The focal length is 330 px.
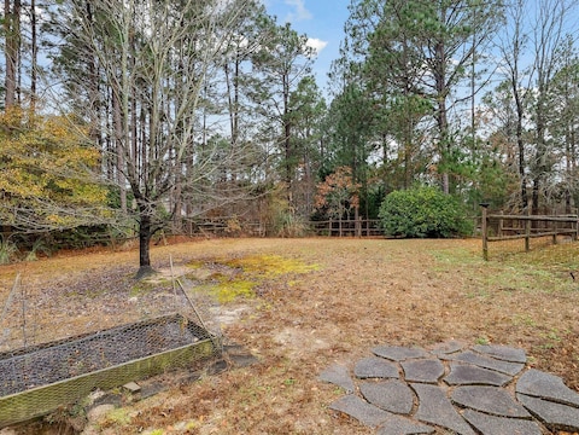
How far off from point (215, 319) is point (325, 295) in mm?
1593

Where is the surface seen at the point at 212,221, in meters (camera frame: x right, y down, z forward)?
(-3.47, 0.19, 14.69)

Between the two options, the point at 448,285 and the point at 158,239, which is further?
the point at 158,239

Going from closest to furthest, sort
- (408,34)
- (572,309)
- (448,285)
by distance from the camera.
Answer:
(572,309)
(448,285)
(408,34)

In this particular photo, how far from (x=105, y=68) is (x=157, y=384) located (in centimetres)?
483

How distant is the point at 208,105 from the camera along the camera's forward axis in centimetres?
603

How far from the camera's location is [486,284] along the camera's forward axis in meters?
4.92

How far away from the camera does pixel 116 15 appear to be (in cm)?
487

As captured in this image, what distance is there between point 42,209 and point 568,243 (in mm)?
12123

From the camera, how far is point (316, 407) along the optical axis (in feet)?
6.77

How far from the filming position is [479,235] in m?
12.8

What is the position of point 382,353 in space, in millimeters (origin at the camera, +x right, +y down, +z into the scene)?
(788, 1153, 2813)

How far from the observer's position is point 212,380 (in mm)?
2405

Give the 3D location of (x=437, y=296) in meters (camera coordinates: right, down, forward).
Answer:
(1.94, 1.05, 4.40)

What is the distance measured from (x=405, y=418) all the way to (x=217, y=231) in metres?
13.2

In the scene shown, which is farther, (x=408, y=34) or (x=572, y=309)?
(x=408, y=34)

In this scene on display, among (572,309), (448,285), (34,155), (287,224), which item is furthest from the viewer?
(287,224)

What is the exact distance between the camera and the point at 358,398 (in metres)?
2.17

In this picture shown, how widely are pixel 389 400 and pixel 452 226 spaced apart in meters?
11.1

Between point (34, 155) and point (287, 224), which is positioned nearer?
point (34, 155)

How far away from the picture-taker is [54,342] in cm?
286

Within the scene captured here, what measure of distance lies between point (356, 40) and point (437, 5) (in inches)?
129

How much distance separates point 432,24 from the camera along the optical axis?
10.4 meters
